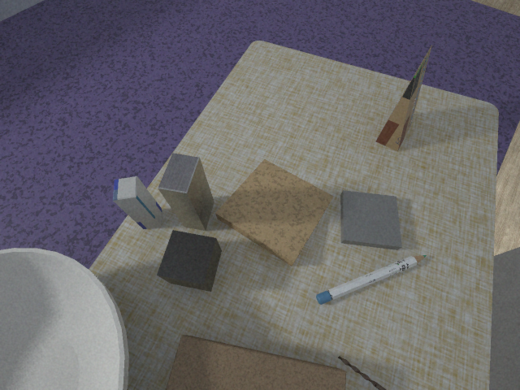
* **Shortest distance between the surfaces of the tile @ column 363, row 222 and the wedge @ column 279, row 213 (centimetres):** 0.7
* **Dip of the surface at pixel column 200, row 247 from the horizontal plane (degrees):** 0
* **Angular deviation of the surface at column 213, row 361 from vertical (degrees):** 90
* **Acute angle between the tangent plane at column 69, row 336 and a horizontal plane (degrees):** 7
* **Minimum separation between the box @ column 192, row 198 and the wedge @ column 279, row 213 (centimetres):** 0.8
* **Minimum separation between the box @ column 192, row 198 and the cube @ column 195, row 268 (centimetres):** 1.6
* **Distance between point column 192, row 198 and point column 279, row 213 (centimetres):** 9.1
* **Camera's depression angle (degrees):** 62
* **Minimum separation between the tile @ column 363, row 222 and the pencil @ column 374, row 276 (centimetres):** 1.0
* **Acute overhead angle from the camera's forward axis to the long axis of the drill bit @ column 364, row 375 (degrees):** 55
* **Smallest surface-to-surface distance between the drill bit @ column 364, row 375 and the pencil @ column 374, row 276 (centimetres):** 3.9
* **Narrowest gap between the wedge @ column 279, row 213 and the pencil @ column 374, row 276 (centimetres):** 3.2
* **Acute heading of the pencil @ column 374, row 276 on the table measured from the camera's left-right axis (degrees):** 20
